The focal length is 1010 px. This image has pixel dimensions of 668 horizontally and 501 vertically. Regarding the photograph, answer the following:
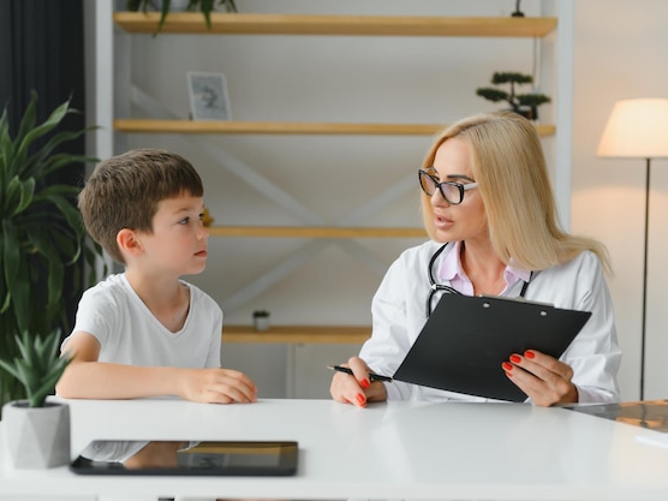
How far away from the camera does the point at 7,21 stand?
3131mm

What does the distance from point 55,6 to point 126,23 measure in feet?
0.84

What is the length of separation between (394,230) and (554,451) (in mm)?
2266

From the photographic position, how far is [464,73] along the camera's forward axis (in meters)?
3.90

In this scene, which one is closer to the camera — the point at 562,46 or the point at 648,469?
the point at 648,469

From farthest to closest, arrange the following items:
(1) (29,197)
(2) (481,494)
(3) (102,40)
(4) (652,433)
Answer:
(3) (102,40) > (1) (29,197) > (4) (652,433) > (2) (481,494)

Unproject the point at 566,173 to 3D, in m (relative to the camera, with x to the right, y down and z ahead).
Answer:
(0.79, -0.26, 3.43)

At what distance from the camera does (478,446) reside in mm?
1301

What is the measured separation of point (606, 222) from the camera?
4027mm

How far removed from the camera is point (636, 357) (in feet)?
13.4

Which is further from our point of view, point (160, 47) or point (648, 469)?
point (160, 47)

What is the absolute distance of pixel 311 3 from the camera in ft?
12.6

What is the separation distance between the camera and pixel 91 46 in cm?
382

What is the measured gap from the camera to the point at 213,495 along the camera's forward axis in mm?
1105

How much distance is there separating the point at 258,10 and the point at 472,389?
100.0 inches

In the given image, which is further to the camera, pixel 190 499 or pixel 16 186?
pixel 16 186

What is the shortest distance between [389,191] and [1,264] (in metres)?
1.53

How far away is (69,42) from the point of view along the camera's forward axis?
362 centimetres

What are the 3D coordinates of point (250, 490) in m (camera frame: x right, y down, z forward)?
(-0.09, 0.26, 1.10)

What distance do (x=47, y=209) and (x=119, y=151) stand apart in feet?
1.25

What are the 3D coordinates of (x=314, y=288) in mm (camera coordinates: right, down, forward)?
(-78, 152, 3961)

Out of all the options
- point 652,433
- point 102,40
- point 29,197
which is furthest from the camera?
point 102,40

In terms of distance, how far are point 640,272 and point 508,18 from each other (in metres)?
1.25
